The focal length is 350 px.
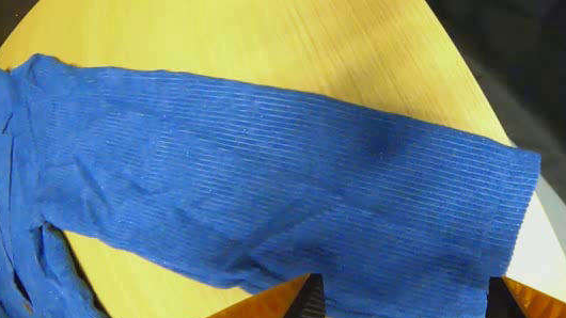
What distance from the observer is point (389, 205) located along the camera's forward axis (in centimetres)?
16.6

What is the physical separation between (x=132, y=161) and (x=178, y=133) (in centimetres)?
4.8

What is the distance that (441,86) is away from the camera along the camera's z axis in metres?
0.169

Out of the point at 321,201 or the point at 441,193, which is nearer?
the point at 441,193

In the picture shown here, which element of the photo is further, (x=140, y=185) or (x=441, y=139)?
(x=140, y=185)

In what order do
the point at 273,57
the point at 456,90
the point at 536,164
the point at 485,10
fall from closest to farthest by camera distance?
the point at 536,164, the point at 456,90, the point at 273,57, the point at 485,10

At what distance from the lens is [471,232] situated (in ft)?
0.483

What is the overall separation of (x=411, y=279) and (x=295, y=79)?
0.476ft

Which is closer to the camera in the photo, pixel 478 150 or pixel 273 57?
pixel 478 150

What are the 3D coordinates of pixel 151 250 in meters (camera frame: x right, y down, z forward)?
(-0.099, 0.071, 0.224)

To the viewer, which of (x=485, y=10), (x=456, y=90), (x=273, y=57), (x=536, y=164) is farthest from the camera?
(x=485, y=10)

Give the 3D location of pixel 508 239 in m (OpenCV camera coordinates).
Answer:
(0.111, 0.048, 0.139)

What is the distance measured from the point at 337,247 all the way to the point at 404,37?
0.462 feet

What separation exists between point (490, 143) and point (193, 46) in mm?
211

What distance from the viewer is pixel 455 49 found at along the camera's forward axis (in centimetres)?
16.7

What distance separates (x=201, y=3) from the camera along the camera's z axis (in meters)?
0.240

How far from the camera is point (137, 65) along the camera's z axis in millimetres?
253

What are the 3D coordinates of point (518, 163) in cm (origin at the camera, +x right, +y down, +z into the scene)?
(11.6, 0.3, 14.0)

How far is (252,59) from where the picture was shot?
21.4 cm

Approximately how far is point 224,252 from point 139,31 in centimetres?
21.5

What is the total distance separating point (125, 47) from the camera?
26.4 centimetres

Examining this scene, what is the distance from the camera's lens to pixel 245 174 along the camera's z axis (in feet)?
0.665

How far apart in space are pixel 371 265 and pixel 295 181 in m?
0.066
